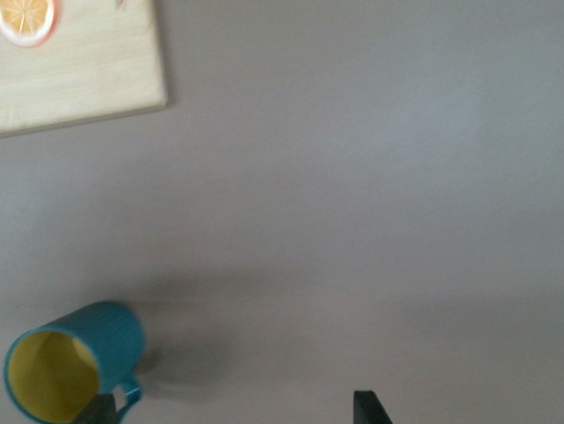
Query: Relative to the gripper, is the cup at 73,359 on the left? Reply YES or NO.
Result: YES
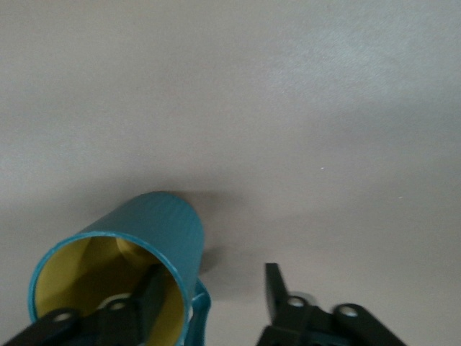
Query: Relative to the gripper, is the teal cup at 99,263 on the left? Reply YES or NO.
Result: YES
